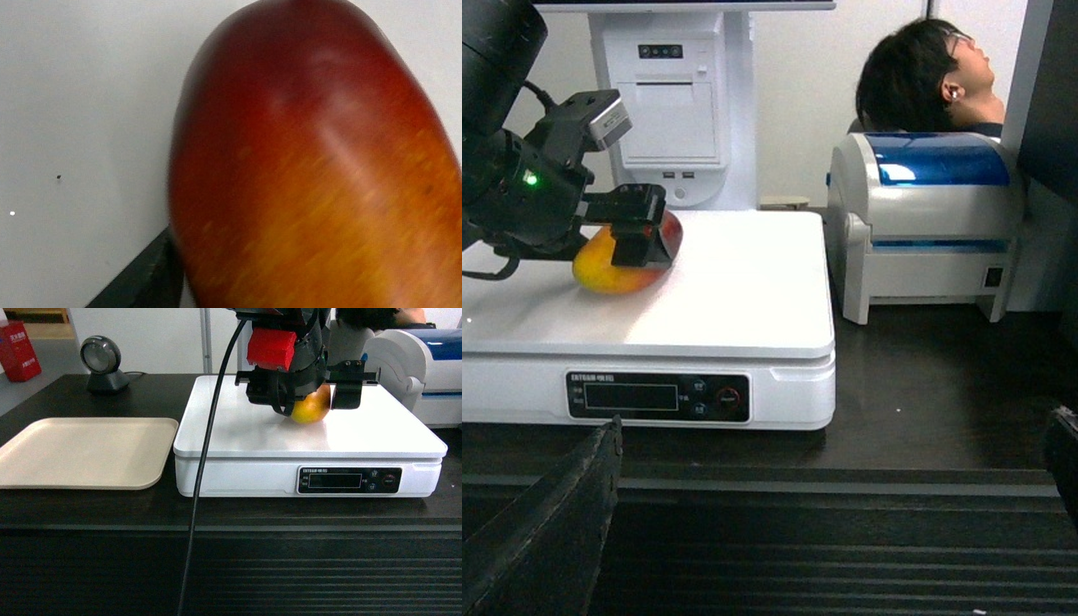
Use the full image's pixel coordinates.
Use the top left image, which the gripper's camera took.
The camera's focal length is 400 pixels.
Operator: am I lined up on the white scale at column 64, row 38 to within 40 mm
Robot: no
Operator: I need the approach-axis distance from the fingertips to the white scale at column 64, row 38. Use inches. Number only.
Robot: 1.8
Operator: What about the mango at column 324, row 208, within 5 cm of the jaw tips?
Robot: yes
